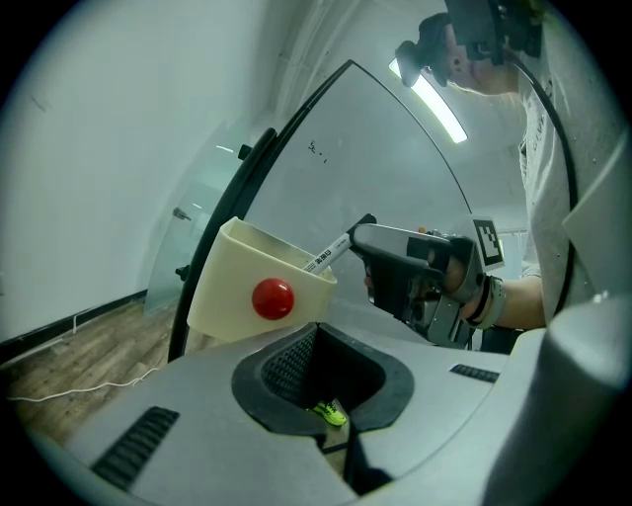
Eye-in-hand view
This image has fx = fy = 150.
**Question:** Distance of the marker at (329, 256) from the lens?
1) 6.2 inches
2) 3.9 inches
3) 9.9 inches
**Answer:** 1

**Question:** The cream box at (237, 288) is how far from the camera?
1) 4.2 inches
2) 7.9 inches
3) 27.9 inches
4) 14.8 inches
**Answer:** 1

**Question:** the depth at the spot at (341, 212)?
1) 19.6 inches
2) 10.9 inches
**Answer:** 2

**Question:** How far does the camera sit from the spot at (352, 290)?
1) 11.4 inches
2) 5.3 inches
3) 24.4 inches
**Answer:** 1

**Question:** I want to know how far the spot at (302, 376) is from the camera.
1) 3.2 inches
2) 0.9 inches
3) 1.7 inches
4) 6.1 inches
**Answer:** 1

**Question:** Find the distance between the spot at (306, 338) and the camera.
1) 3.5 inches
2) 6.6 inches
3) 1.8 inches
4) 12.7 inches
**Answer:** 1

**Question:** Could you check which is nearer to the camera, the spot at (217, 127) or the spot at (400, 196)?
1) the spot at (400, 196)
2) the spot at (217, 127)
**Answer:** 1

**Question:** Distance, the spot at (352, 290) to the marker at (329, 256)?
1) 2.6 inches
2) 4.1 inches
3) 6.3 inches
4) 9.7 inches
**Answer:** 3

